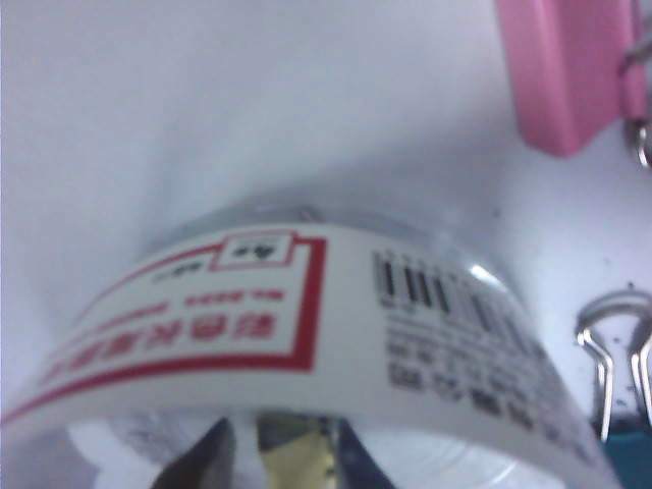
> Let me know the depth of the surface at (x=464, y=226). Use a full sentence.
The camera sees the surface at (x=464, y=226) at a depth of 8.3 cm.
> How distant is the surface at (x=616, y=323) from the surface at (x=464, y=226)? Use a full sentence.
The straight-line distance between the surface at (x=464, y=226) and the surface at (x=616, y=323) is 3.7 cm.
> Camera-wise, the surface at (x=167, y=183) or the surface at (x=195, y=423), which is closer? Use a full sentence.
Measured from the camera, the closer of the surface at (x=167, y=183) and the surface at (x=195, y=423) is the surface at (x=167, y=183).
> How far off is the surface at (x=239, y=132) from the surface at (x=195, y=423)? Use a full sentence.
The surface at (x=195, y=423) and the surface at (x=239, y=132) are 7.1 cm apart.
